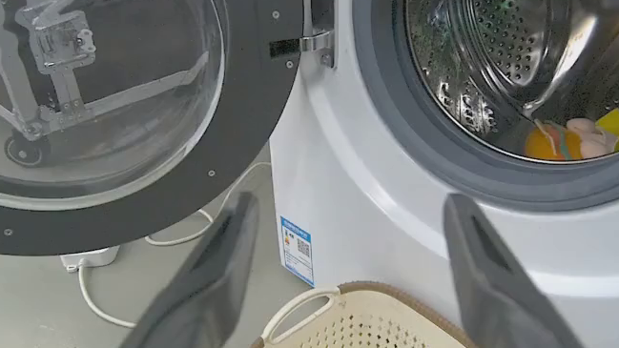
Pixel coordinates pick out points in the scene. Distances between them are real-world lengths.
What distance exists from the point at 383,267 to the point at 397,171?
0.461ft

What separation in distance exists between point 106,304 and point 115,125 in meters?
0.485

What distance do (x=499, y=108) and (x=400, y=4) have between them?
364mm

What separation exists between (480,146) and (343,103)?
0.166 m

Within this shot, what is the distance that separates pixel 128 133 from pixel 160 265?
49.6cm

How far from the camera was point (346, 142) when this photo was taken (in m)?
0.582

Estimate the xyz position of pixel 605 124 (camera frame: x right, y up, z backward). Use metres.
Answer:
(0.406, 0.068, -0.615)

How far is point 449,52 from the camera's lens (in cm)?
75.5

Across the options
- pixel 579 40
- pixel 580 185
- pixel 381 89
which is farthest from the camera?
pixel 579 40

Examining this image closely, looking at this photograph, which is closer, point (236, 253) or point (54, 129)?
point (236, 253)

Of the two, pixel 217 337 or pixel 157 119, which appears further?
pixel 157 119

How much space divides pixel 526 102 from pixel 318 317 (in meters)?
0.514

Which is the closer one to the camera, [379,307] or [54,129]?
[54,129]

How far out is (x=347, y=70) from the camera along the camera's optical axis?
53.7cm

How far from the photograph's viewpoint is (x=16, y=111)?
0.399 m

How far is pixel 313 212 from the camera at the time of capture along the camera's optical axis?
0.669m

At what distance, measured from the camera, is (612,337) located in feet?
1.315

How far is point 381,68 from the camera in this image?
1.664ft

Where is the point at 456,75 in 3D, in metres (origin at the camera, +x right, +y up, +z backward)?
(0.244, 0.163, -0.766)

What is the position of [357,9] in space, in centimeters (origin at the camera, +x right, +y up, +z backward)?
(5.0, 17.3, -48.9)

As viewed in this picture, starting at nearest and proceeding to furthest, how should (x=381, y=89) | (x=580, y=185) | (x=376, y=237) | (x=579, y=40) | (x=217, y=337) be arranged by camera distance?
(x=217, y=337) < (x=580, y=185) < (x=381, y=89) < (x=376, y=237) < (x=579, y=40)

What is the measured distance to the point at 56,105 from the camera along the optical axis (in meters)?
0.406

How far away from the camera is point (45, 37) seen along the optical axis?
0.382 metres
